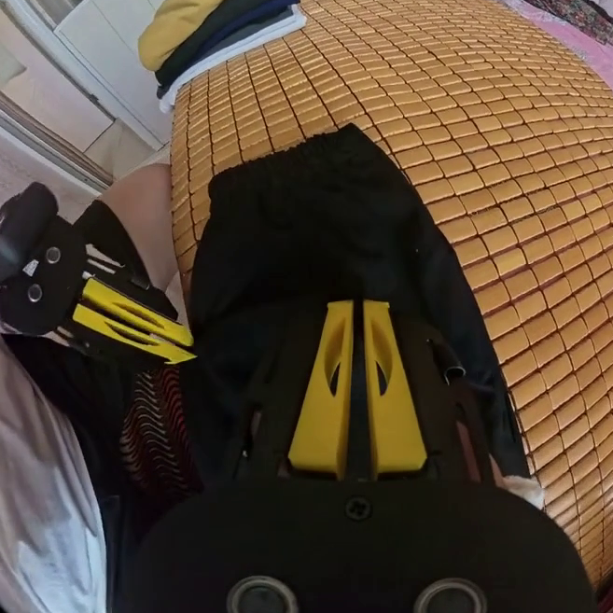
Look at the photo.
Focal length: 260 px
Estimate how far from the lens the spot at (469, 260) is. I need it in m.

0.201 meters

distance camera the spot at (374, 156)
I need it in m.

0.202 meters

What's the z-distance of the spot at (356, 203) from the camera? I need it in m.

0.204 meters

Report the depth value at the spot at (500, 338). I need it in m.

0.184 meters

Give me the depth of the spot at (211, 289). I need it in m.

0.227 meters

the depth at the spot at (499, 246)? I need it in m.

0.195 meters

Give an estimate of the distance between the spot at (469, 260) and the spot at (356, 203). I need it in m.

0.113 meters

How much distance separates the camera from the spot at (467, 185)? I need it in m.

0.211 meters

